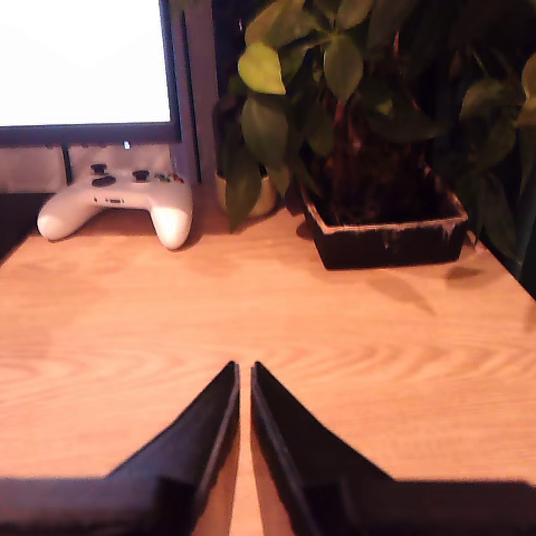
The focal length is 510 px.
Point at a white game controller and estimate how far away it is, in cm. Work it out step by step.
Position in the image: (163, 194)
Edge pixels: (49, 199), (192, 211)
Size in the image = √((192 − 49)² + (211 − 199)²) = 144 px
Real size ≈ 14.8 cm
Depth = focal length × real size ÷ size in the image = 510 × 14.8 ÷ 144 = 52.4 cm
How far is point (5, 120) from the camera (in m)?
0.42
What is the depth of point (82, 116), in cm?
41.5
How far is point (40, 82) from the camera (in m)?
0.40
